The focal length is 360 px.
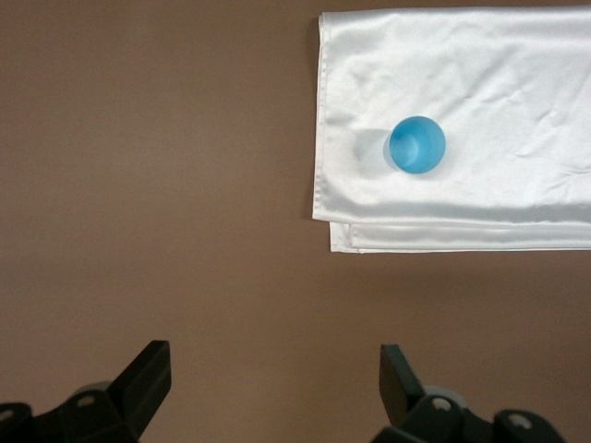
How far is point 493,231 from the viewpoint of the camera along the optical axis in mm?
552

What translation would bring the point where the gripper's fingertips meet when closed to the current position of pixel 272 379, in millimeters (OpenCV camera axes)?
(-32, 195, 430)

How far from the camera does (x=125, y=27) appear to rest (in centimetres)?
54.1

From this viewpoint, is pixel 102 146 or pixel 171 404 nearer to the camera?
pixel 102 146

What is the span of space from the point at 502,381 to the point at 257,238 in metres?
0.469

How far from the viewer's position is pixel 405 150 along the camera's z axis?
47.9 centimetres

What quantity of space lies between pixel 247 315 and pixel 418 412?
1.654ft

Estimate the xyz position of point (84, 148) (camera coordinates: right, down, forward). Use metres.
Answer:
(-0.338, -0.122, 0.561)

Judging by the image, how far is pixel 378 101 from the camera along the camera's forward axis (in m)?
0.541

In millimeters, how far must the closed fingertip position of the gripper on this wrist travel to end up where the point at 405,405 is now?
67

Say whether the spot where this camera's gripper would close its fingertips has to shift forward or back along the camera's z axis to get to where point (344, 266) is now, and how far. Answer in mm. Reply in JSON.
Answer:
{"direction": "forward", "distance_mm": 407}

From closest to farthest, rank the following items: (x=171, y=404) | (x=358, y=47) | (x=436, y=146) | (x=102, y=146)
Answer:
(x=436, y=146) < (x=358, y=47) < (x=102, y=146) < (x=171, y=404)

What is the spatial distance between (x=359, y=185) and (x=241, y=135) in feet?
0.652

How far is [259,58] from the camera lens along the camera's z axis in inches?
21.33

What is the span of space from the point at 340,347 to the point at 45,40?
667mm

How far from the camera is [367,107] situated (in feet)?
1.779

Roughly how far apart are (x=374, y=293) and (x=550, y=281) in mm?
282

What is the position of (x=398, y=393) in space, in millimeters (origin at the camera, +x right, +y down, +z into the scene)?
(34, 58, 122)

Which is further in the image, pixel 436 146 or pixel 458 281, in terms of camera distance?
pixel 458 281

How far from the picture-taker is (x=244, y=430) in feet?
1.986

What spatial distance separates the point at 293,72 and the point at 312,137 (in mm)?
102

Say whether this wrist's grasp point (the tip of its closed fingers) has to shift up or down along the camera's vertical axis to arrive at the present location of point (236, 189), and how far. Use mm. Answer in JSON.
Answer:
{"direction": "up", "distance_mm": 118}

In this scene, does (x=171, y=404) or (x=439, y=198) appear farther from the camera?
(x=171, y=404)

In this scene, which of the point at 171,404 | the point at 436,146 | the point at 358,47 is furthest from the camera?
the point at 171,404

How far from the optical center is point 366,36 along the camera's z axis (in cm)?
52.2

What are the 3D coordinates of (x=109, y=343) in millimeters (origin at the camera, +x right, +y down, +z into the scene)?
(-316, 198, 594)

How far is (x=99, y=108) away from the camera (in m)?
0.554
